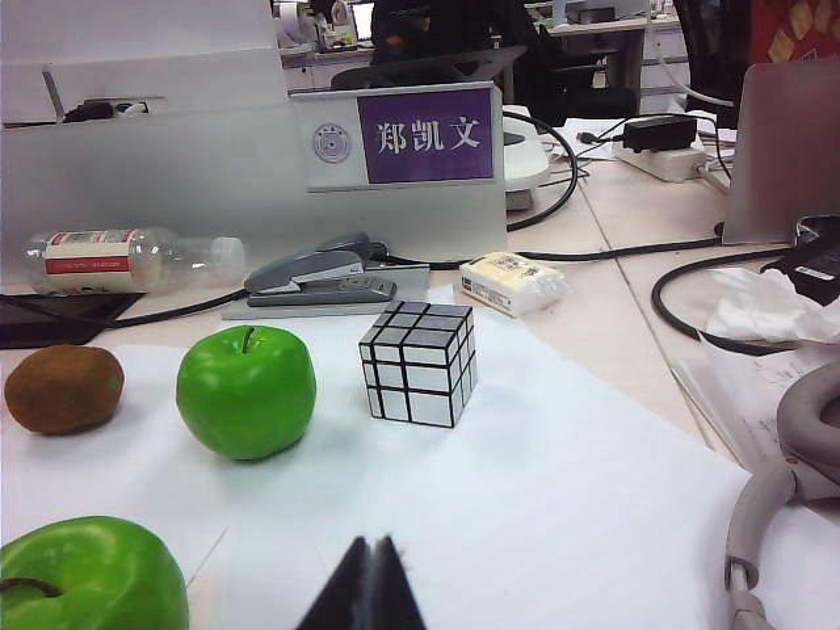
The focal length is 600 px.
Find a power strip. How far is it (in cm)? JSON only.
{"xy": [675, 164], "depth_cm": 76.2}
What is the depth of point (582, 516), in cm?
29.6
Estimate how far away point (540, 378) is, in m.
0.41
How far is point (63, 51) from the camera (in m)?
0.73
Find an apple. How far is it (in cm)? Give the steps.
Position in the image: (246, 379)
Edges: (177, 392), (315, 392)
Size in pixels = 315 - 177 = 138 px
True size ≈ 7.8 cm
Distance from the camera = focal length * true size / size in pixels = 600 * 7.8 / 138 = 33.9 cm
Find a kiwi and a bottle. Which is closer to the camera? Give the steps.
Kiwi: at (66, 387), depth ≈ 38.3 cm
Bottle: at (103, 261), depth ≈ 57.1 cm
Comparison: 38.3 < 57.1
Answer: kiwi
